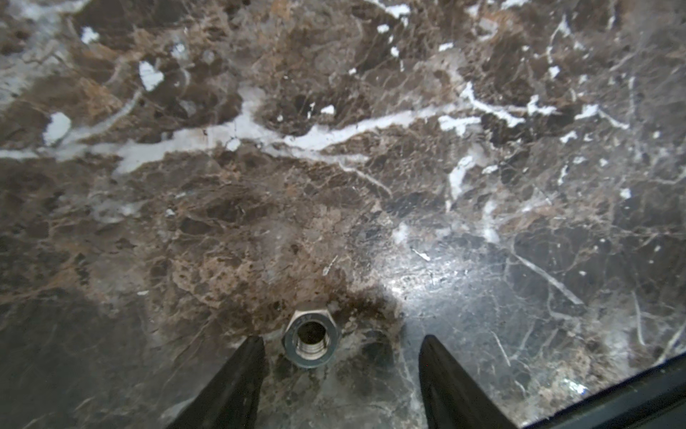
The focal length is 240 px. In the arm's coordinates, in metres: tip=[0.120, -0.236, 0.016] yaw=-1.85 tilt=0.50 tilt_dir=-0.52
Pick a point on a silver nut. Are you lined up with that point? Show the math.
Silver nut: pixel (311, 340)
Spot straight below the gripper: (336, 346)
Error right in the image ≈ -0.011 m
Error up in the image ≈ 0.001 m
Image right, in the arm's axes = (cos(yaw), sin(yaw)) = (cos(-1.85), sin(-1.85)) = (-0.276, -0.961)
Image up, in the arm's axes = (-sin(yaw), cos(yaw)) = (0.961, -0.276)
Move = error right × image right + error up × image up = -0.011 × (-0.276, -0.961) + 0.001 × (0.961, -0.276) = (0.004, 0.010) m
New position = tip + move = (0.120, -0.236) + (0.004, 0.010) = (0.124, -0.226) m
Distance to move = √(0.004² + 0.010²) = 0.011 m
Lined up (within 0.02 m)? 0.011 < 0.02, so yes
